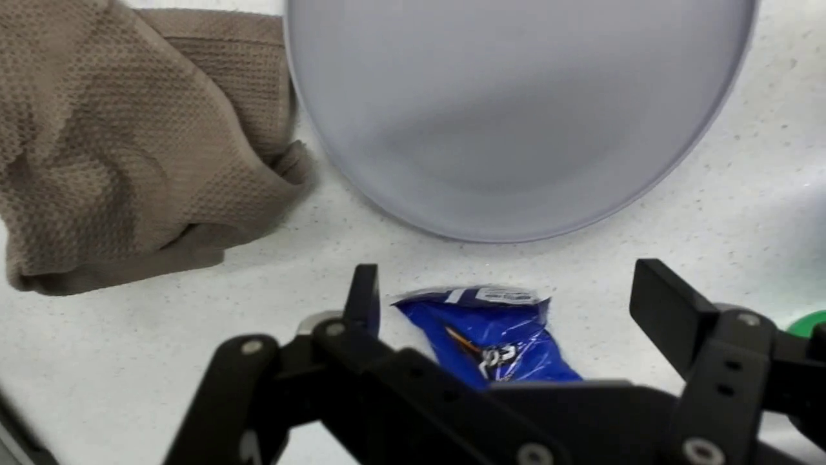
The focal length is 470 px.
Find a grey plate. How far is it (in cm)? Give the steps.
Position in the image: (506, 113)
Endpoints: (312, 121), (710, 121)
Span in pixels = 710 - 312 = 398 px
Actual span ~ 24.9 cm
Depth = focal length * actual span / span in pixels = 470 * 24.9 / 398 = 29.4 cm
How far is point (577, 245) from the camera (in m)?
0.344
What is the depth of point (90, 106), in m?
0.293
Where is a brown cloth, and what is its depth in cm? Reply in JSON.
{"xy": [153, 173], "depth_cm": 31.6}
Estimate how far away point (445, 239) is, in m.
0.350
